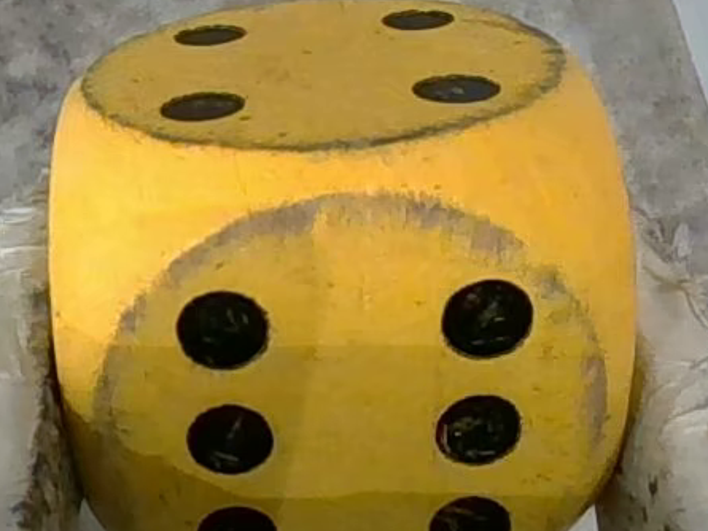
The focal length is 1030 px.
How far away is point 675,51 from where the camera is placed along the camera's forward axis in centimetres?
51.8

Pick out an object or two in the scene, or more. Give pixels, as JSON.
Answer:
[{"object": "yellow die", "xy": [338, 302]}]

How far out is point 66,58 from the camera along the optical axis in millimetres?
504

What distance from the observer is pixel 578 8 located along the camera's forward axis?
1.675ft

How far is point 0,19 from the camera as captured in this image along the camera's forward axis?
49.8 cm
